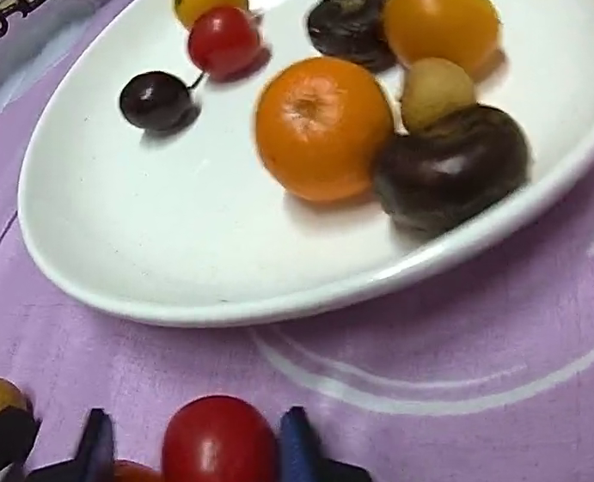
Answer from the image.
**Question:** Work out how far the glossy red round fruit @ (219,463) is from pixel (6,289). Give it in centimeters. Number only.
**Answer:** 16.5

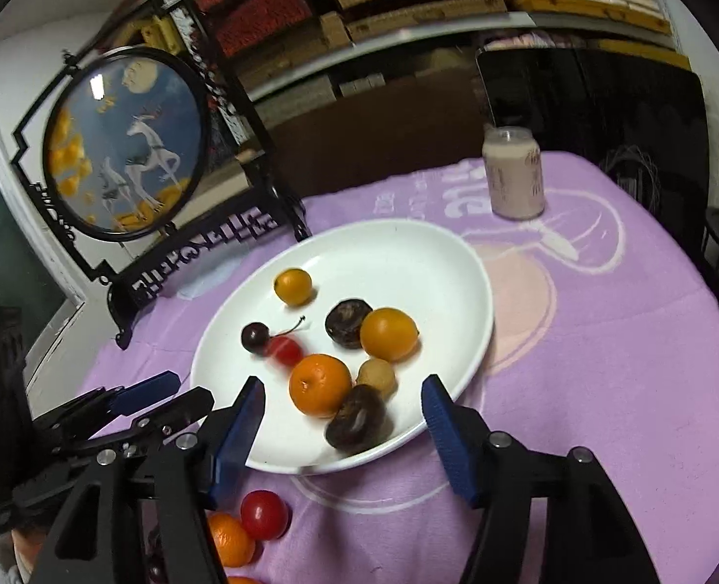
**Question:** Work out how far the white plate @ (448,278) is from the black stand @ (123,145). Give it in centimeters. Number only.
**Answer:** 46.1

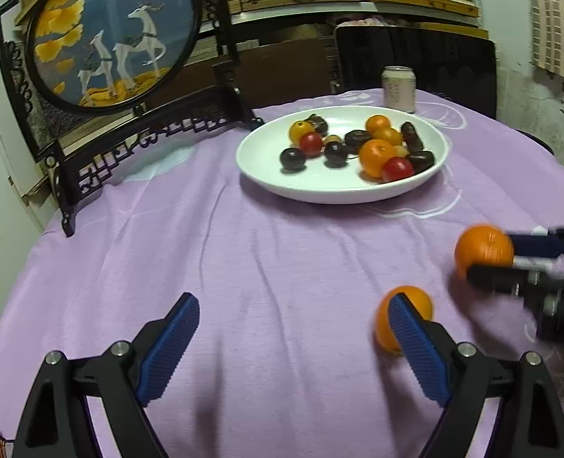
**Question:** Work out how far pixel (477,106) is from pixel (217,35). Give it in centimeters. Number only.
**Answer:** 135.5

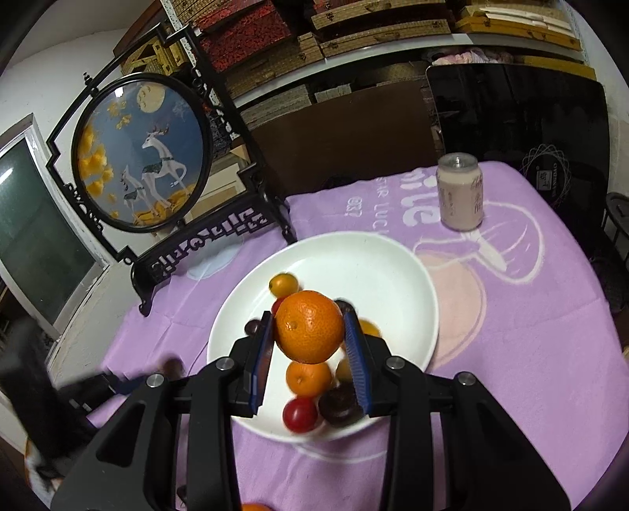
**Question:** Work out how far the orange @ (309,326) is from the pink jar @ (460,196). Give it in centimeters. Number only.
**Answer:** 25.1

